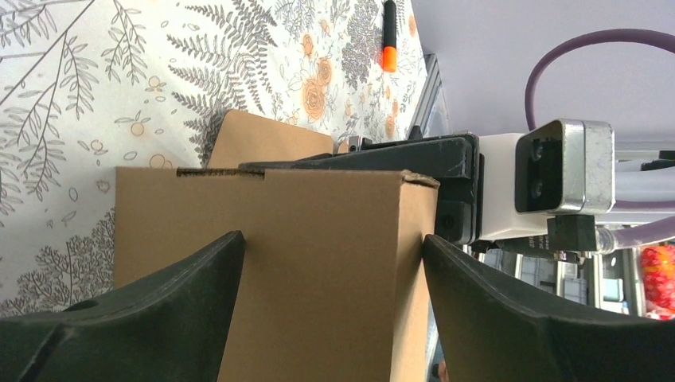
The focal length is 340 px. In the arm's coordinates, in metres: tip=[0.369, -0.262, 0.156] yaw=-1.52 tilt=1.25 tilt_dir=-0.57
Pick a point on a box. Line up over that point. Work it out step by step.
Box: at (331, 309)
Spot straight below the gripper: (143, 224)
Error right in the image: about -0.021 m, ignoring height (the point only appears right of the landing spot because of the viewpoint)
Error up in the image: about -0.023 m
Image right, in the arm's axes = (cos(yaw), sin(yaw)) = (cos(-1.52), sin(-1.52)) = (0.051, -0.999)
Image up, in the arm's axes = (-sin(yaw), cos(yaw)) = (0.999, 0.051)
Move = error right * image right + error up * image up = -0.021 * (0.051, -0.999) + (-0.023) * (0.999, 0.051) = (-0.024, 0.020) m
New position = tip + move = (0.369, -0.262) + (-0.024, 0.020) = (0.345, -0.242) m
Distance to move = sqrt((-0.024)^2 + 0.020^2) = 0.031 m
Already lined up (within 0.02 m)? 0.031 >= 0.02, so no
